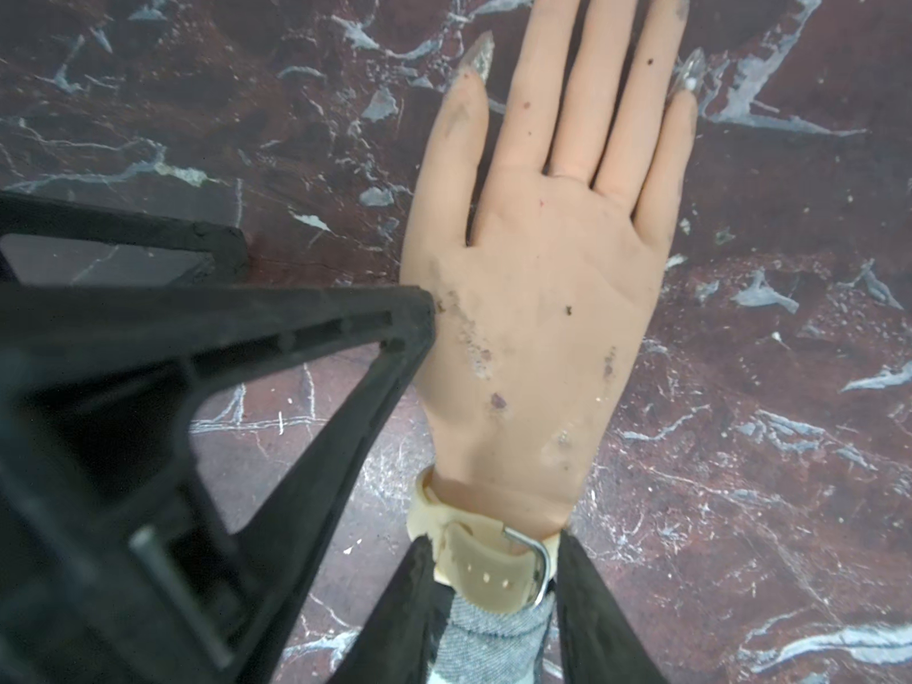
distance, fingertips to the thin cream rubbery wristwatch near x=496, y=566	15 millimetres
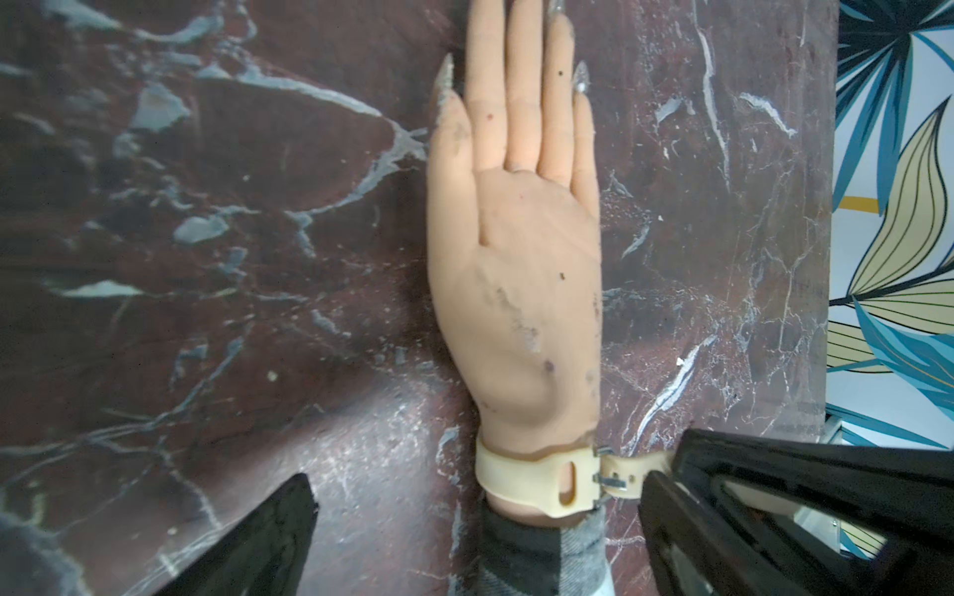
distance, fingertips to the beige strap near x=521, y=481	31 millimetres
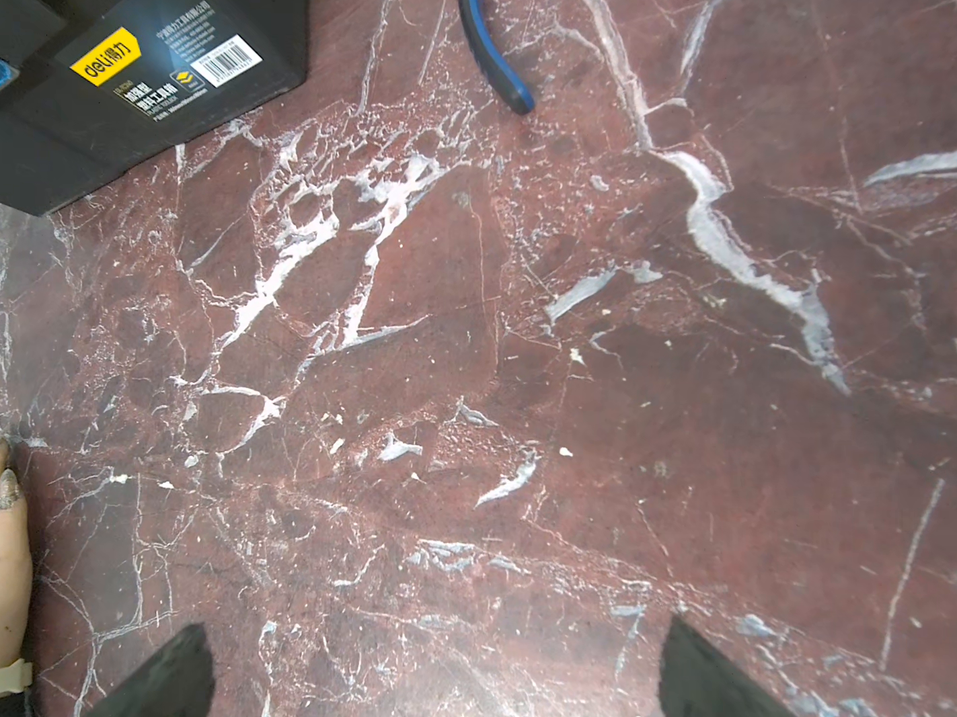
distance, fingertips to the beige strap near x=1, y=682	400 millimetres
